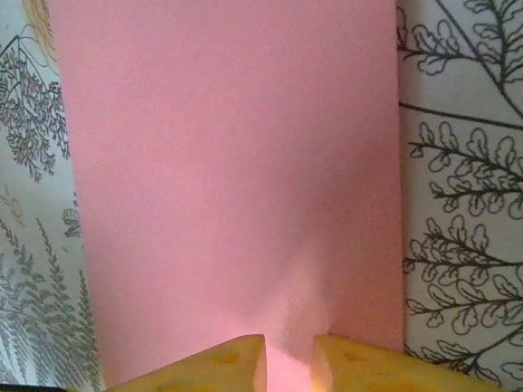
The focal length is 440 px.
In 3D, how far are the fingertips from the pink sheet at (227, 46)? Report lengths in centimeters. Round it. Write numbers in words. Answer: Seven centimetres
